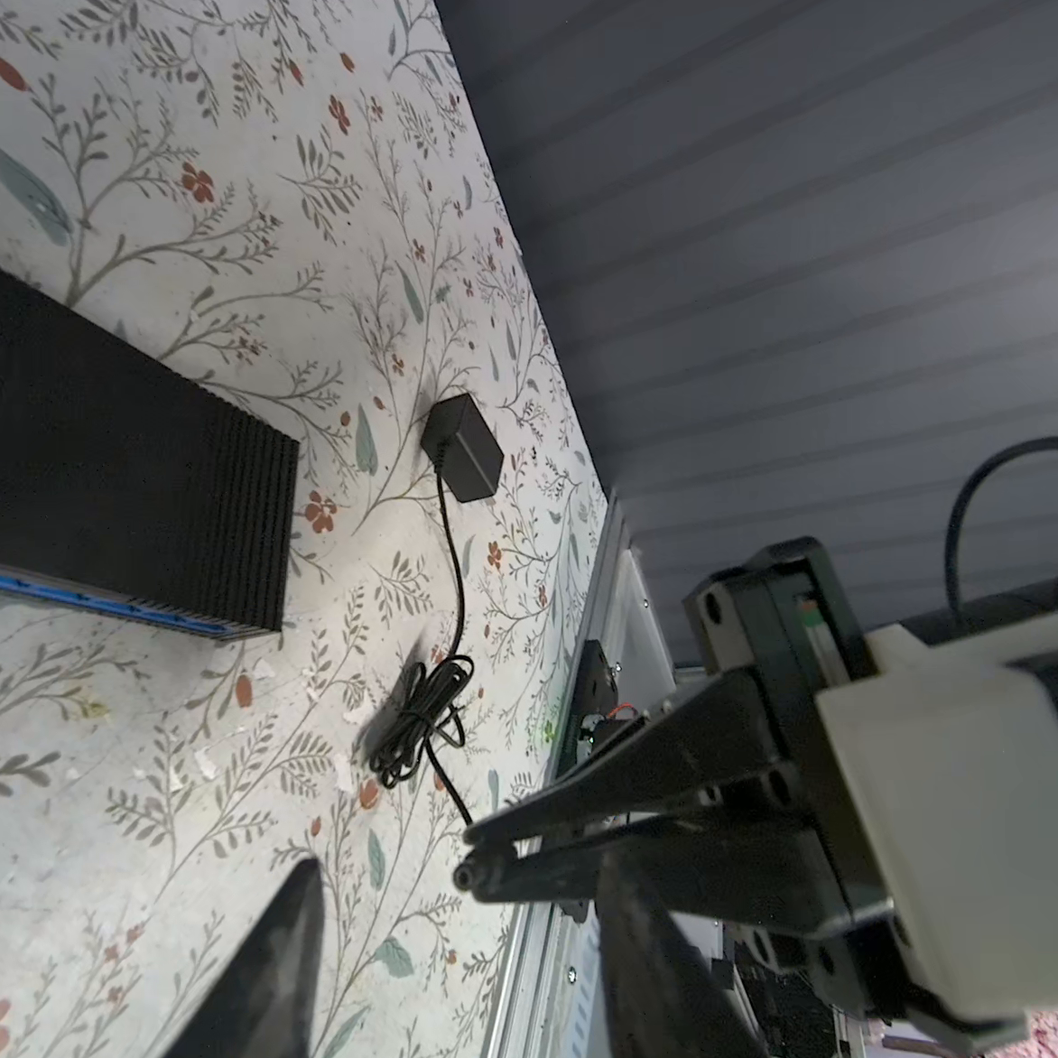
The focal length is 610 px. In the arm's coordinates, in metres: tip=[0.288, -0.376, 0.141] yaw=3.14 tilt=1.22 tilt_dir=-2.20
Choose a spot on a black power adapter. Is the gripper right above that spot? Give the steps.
Black power adapter: pixel (461, 459)
Spot straight below the gripper: (455, 893)
Gap right in the picture ≈ 0.169 m
Gap up in the picture ≈ 0.186 m
Picture right, in the arm's axes = (cos(yaw), sin(yaw)) = (cos(3.14), sin(3.14)) = (-1.000, 0.002)
Picture up, in the arm's axes = (-sin(yaw), cos(yaw)) = (-0.002, -1.000)
Move = gap right × picture right + gap up × picture up = 0.169 × (-1.000, 0.002) + 0.186 × (-0.002, -1.000) = (-0.169, -0.186) m
New position = tip + move = (0.288, -0.376) + (-0.169, -0.186) = (0.119, -0.562) m
Distance to move = √((-0.169)² + (-0.186)²) = 0.251 m
Lined up (within 0.02 m)? 0.251 ≥ 0.02, so no
